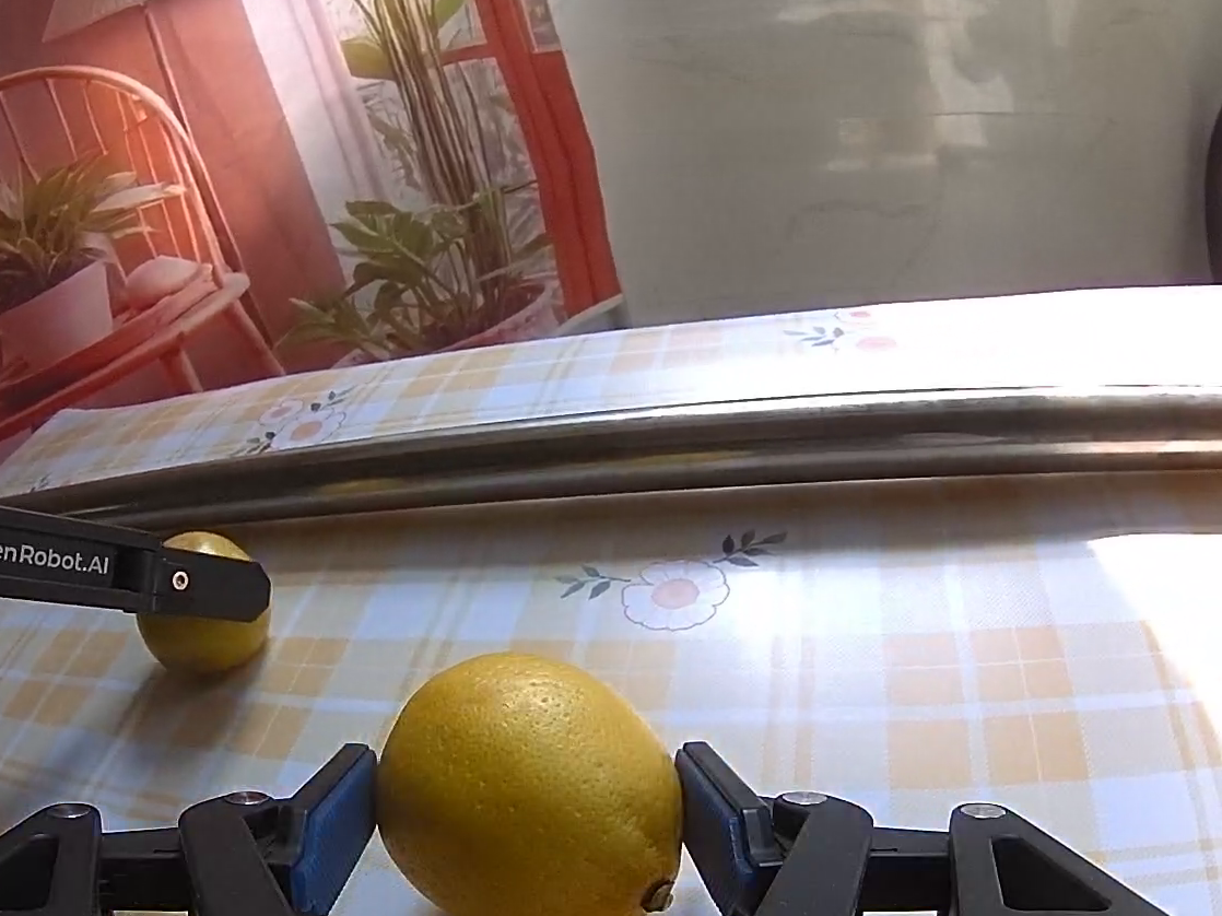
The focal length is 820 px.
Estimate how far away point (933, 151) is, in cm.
104.0
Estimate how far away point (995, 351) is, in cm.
29.2
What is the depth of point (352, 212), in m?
0.904
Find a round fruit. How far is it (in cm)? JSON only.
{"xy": [524, 788], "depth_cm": 11.8}
